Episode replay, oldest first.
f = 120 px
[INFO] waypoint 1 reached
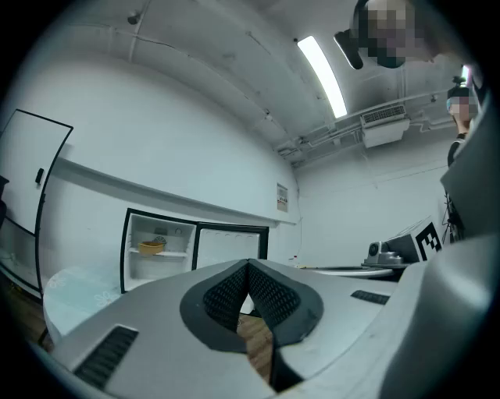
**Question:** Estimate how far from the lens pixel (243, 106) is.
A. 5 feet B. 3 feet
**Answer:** A

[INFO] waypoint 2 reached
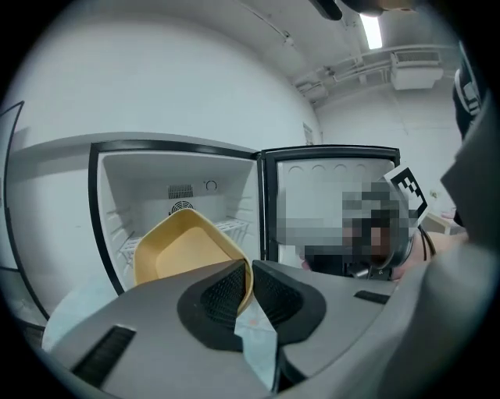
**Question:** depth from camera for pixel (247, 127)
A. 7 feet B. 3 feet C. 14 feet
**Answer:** B

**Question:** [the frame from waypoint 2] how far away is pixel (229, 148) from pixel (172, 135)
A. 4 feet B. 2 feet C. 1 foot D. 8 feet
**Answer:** B

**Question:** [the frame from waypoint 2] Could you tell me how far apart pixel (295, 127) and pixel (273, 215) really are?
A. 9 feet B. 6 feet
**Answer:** B

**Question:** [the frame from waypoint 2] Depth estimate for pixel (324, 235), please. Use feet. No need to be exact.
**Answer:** 1 foot

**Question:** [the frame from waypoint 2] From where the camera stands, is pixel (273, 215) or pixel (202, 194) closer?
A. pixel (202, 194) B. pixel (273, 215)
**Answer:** B

